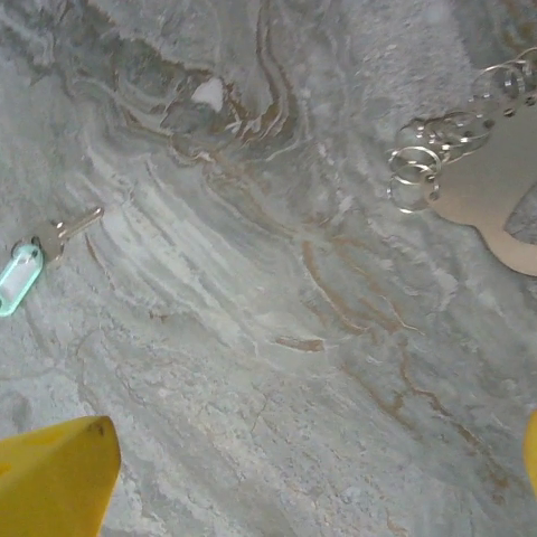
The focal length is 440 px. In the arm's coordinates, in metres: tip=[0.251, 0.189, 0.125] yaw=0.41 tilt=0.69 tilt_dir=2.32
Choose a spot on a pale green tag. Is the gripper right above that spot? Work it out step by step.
Pale green tag: pixel (17, 281)
Where the gripper would land: (385, 393)
Gap right in the image ≈ -0.217 m
Gap up in the image ≈ 0.066 m
Image right, in the arm's axes = (cos(yaw), sin(yaw)) = (cos(0.41), sin(0.41)) = (0.917, 0.399)
Image up, in the arm's axes = (-sin(yaw), cos(yaw)) = (-0.399, 0.917)
Move = gap right * image right + gap up * image up = -0.217 * (0.917, 0.399) + 0.066 * (-0.399, 0.917) = (-0.225, -0.026) m
New position = tip + move = (0.251, 0.189) + (-0.225, -0.026) = (0.026, 0.163) m
Distance to move = sqrt((-0.225)^2 + (-0.026)^2) = 0.226 m
Lined up (within 0.02 m)? 0.226 >= 0.02, so no
